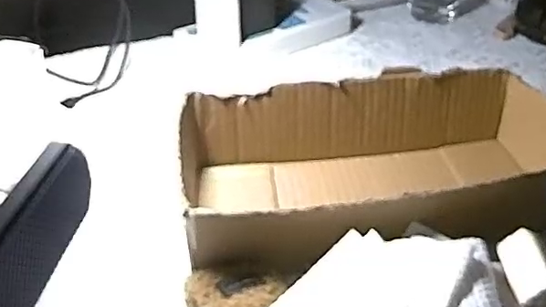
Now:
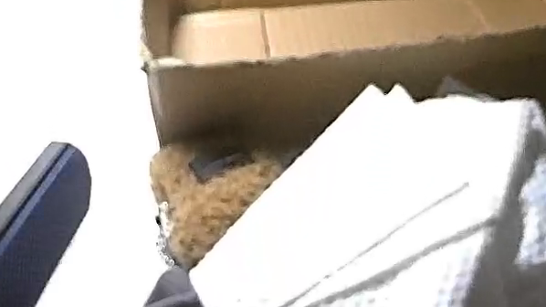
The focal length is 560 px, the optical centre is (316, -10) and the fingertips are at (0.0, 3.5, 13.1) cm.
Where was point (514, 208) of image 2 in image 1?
out of view
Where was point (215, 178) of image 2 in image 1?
[235, 294]
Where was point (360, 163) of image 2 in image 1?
[343, 284]
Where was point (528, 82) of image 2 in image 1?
[481, 222]
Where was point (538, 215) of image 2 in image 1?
out of view
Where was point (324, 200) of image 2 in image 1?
out of view
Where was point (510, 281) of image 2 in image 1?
out of view
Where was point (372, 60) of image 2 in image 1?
[356, 210]
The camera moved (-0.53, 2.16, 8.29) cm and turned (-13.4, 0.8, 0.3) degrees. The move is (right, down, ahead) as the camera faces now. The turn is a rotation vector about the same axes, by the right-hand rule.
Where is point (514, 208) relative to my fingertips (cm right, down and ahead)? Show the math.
Match in image 1: out of view, so can't triangulate
Estimated depth ≈ 17.4 cm
Right of the camera ≈ 6.8 cm
Down from the camera ≈ 7.5 cm
From the fingertips = (right, down, depth) − fingertips = (6.8, 7.5, 17.4) − (0.0, 3.5, 13.1) = (6.8, 4.0, 4.3) cm
Between the fingers? no
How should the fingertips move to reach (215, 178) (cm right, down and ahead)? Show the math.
Match in image 1: (235, 294)
Lens distortion: too large to triangulate
Estimated depth ≈ 20.9 cm
Right of the camera ≈ -4.0 cm
Down from the camera ≈ 7.4 cm
From the fingertips = (right, down, depth) − fingertips = (-4.0, 7.4, 20.9) − (0.0, 3.5, 13.1) = (-4.0, 3.9, 7.8) cm
Between the fingers? no
